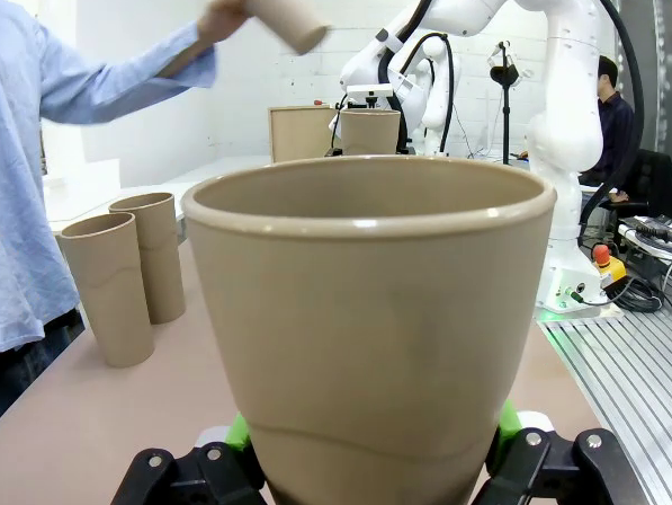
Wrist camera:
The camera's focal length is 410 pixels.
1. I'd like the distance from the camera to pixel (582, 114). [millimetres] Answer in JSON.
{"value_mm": 617}
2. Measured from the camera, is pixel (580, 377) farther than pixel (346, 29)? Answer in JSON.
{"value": false}
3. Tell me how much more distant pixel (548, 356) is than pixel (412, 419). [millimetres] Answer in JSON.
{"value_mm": 335}
